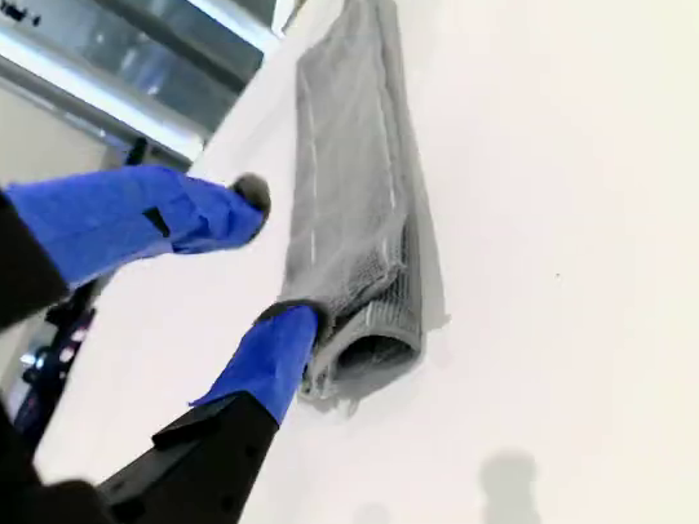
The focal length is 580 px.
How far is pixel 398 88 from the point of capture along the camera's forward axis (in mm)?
356

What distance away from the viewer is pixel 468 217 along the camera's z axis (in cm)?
24.9

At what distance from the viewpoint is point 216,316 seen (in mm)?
426

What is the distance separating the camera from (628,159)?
194mm

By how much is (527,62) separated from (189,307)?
329 mm

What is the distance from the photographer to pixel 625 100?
0.677 ft

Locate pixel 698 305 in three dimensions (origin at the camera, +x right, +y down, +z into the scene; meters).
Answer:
(0.093, 0.012, 0.156)

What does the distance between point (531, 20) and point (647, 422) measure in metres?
0.202

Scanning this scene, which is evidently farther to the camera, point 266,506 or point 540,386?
point 266,506

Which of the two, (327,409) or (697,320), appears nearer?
(697,320)

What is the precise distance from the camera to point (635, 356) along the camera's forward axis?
0.539 ft

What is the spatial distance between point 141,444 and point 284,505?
207 millimetres

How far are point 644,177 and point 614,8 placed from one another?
8.9 cm

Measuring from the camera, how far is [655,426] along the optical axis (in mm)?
152

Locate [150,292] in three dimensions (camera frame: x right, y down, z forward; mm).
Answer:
(-201, 31, 592)

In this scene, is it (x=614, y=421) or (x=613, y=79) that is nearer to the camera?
(x=614, y=421)

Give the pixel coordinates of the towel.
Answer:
(349, 177)

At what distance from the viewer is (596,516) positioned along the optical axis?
0.155 metres
